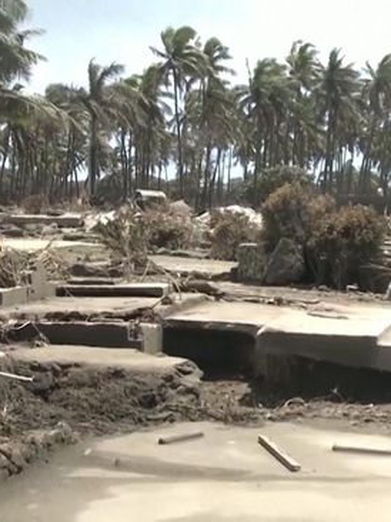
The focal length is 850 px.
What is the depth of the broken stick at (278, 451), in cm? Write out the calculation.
Endpoints: (257, 436), (299, 471)
True span ≈ 41.0 cm
Span in the image = √((299 - 257)² + (471 - 436)²) = 55 px
Distance from the camera = focal length · true span / span in the image = 850 · 41.0 / 55 = 633.6 cm
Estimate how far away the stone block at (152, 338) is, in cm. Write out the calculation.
Endpoints: (151, 323), (151, 354)
True span ≈ 33.8 cm
Span in the image = 354 - 323 = 31 px
Distance from the camera = focal length · true span / span in the image = 850 · 33.8 / 31 = 926.8 cm
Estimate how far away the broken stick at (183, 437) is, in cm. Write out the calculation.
Endpoints: (157, 442), (204, 433)
True span ≈ 38.3 cm
Span in the image = √((204 - 157)² + (442 - 433)²) = 48 px
Distance from the camera = focal length · true span / span in the image = 850 · 38.3 / 48 = 678.2 cm
